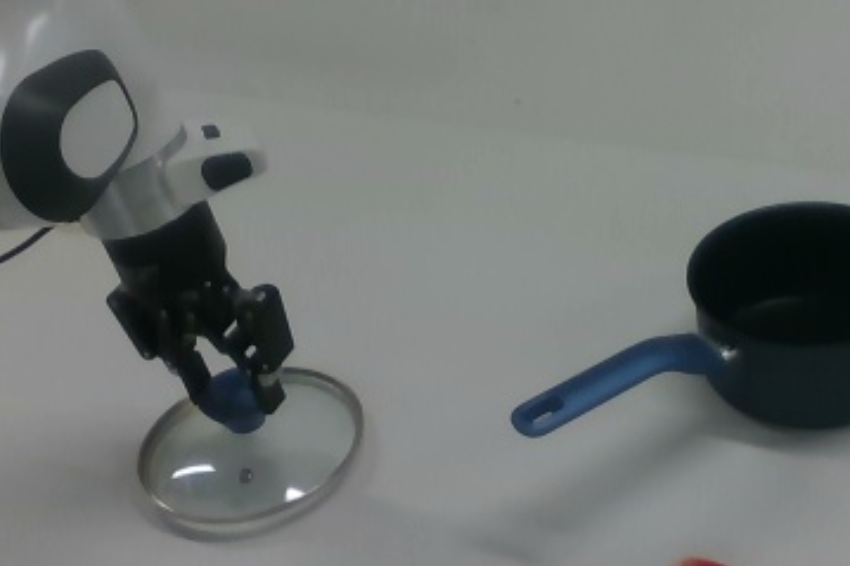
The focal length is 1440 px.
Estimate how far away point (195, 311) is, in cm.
98.5
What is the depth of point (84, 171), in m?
0.826
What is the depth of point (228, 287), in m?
0.985
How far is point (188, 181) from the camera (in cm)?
93.0
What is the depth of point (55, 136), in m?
0.807
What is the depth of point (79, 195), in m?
0.830
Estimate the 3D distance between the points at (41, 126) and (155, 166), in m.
0.121
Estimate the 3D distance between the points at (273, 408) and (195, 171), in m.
0.198
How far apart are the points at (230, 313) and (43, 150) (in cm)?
23.4
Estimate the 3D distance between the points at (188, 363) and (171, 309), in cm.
6.6
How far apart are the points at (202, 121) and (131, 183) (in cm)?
7.7
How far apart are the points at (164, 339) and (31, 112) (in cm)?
26.6
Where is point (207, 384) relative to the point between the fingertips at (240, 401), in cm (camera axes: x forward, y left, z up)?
1.5, 2.7, 1.0
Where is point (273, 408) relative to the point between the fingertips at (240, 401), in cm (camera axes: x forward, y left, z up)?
-2.5, -2.8, -0.2
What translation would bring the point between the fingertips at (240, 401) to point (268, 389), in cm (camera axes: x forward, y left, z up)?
-3.7, -2.6, 1.4
